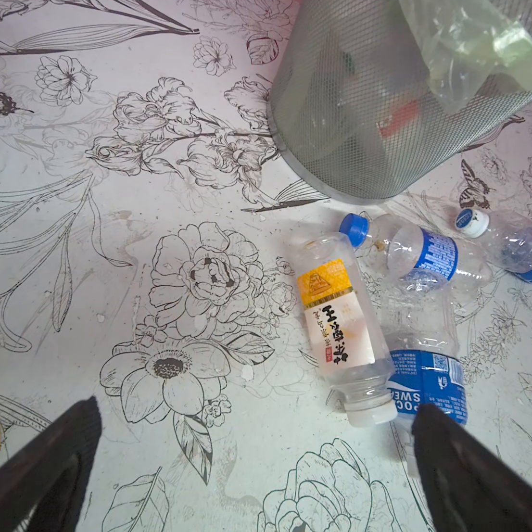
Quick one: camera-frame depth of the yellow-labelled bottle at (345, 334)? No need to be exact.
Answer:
About 28 cm.
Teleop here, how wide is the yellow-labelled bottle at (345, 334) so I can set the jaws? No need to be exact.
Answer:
About 6 cm.
